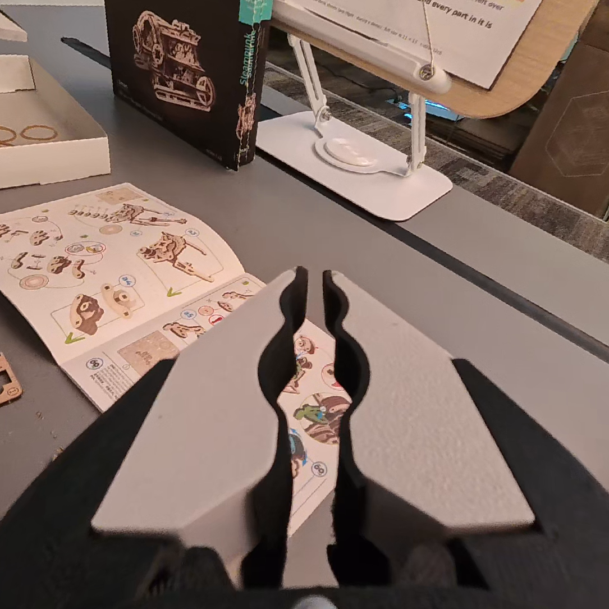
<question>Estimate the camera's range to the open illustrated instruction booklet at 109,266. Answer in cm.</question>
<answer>It's roughly 29.7 cm from the lens.</answer>
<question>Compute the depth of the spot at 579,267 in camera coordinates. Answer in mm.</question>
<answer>It's 468 mm away.</answer>
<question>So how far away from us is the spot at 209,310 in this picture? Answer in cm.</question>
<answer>It's roughly 30.4 cm from the lens.</answer>
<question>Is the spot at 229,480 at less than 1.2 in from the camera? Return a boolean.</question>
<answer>False</answer>
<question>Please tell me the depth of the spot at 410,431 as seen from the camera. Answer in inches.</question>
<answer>3.1 in, roughly.</answer>
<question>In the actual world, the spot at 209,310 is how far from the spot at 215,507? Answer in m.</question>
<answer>Just about 0.244 m.</answer>
